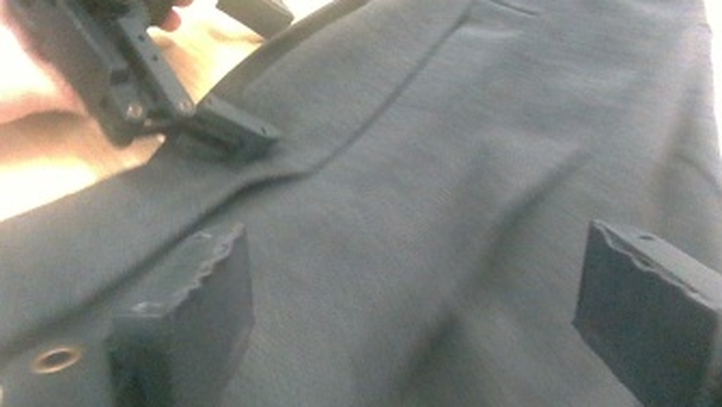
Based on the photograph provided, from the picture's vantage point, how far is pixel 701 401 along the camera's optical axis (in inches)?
2.60

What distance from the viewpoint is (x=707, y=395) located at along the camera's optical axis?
6.5 centimetres

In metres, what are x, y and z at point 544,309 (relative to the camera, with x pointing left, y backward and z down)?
(-0.076, -0.190, 0.044)

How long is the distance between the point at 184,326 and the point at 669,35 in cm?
31.2

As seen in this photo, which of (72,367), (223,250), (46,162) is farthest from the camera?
(46,162)

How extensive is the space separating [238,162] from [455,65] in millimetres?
133

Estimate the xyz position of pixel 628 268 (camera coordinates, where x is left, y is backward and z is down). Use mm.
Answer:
(-48, -83, 12)

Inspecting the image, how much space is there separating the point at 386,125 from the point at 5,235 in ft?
0.605

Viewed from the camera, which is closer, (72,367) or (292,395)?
(72,367)

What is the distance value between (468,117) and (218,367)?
19.6cm

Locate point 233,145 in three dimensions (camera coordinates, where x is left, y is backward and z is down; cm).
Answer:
(6.1, -22.8, -2.8)

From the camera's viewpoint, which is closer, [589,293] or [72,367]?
[72,367]

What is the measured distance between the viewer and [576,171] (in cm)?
22.5

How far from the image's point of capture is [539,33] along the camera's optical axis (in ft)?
0.919

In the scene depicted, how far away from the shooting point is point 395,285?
200 mm

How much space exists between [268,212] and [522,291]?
0.119 m

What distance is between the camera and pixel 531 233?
0.207 meters

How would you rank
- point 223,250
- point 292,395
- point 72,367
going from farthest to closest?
point 292,395
point 223,250
point 72,367

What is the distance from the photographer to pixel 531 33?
281 mm

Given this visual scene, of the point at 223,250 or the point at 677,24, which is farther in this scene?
the point at 677,24

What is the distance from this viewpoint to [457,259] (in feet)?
0.670

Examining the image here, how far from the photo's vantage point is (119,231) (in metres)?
0.212

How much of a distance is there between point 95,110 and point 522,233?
0.639ft
